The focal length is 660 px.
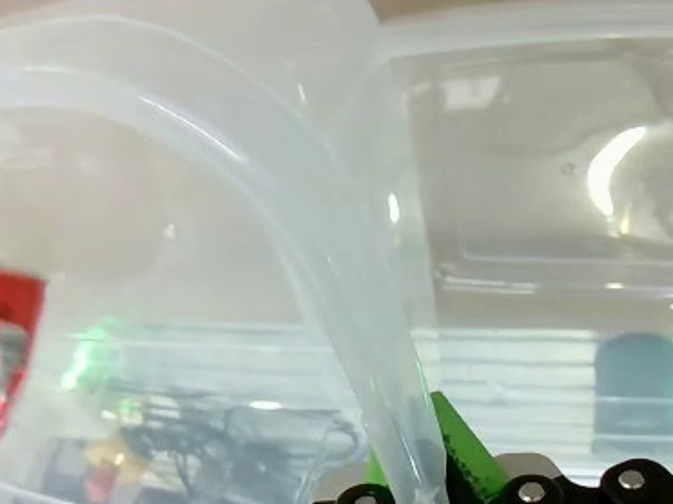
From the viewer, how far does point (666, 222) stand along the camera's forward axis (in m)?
0.304

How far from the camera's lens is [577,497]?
10.3 centimetres

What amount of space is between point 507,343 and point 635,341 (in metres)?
0.078

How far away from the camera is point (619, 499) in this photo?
96 millimetres

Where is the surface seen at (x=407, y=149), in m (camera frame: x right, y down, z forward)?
(0.035, -0.052, 0.327)

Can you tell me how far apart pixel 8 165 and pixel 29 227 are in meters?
0.053

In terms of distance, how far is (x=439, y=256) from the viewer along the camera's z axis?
0.362 metres

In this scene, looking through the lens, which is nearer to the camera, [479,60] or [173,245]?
[479,60]

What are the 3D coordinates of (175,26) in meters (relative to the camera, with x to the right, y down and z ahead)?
(-0.083, -0.114, 0.314)

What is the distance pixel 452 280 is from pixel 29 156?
28.1cm

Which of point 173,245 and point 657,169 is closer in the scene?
point 657,169

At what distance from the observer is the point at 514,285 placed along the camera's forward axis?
0.358 m

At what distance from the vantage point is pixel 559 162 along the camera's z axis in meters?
0.305

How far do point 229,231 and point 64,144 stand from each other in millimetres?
120

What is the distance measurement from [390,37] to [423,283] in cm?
14.6

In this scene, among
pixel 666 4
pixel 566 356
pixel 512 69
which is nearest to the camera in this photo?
pixel 666 4

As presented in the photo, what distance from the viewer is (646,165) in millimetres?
290

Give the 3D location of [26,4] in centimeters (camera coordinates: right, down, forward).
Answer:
(-18.4, -14.5, 33.9)

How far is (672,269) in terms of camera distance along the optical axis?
31.9 centimetres

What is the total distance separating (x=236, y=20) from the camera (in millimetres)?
302

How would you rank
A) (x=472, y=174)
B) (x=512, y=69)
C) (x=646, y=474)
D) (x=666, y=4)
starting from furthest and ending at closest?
(x=472, y=174) → (x=512, y=69) → (x=666, y=4) → (x=646, y=474)

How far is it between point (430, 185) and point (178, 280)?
0.185 meters

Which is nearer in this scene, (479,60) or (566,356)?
(479,60)
